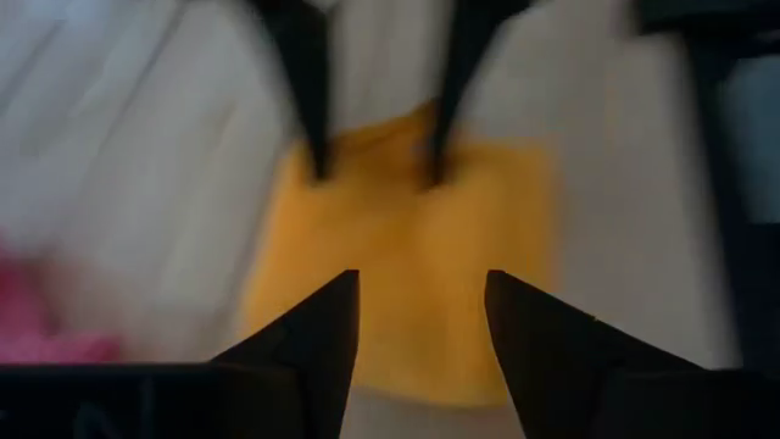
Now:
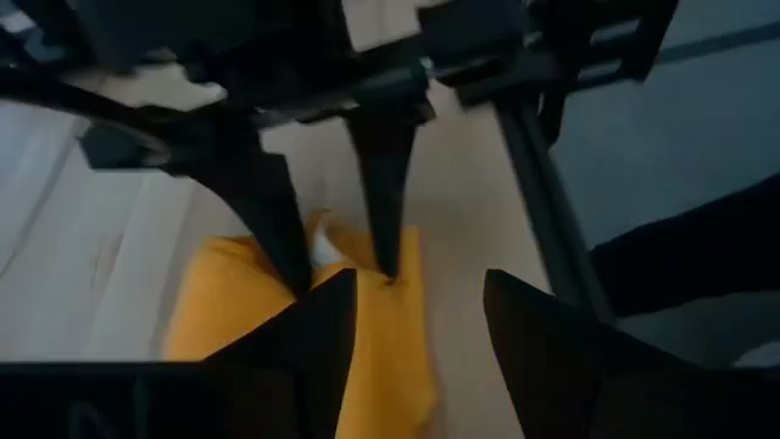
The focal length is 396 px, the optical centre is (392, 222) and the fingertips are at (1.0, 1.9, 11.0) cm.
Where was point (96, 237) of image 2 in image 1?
[209, 105]
